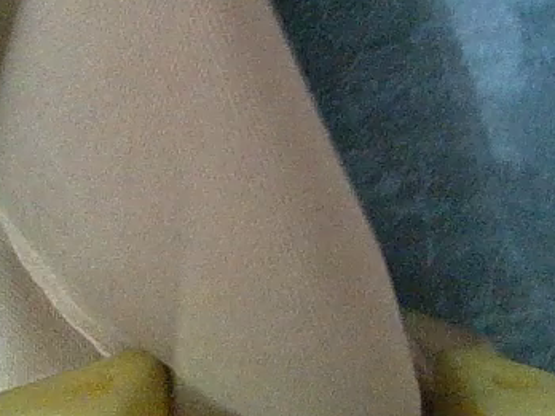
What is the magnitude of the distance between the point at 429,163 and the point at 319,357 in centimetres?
3.9

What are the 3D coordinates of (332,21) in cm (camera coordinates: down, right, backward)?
(-3.2, 0.9, -10.4)

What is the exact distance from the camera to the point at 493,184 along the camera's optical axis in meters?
0.098

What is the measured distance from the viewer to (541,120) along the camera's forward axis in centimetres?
9.3

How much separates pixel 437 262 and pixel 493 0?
1.71 inches

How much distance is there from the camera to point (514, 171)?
3.79 inches

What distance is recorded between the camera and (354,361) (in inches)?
3.20

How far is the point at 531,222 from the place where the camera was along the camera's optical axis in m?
0.097

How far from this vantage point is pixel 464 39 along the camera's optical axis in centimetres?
9.5

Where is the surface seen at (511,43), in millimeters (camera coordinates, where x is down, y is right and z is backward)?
(-25, 36, -92)

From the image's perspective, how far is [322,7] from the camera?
0.104 meters

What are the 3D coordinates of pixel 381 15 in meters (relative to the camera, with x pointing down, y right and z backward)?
(-0.032, 0.017, -0.100)

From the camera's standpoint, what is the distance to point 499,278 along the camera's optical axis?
0.101 m

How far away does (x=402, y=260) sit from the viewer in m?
0.108
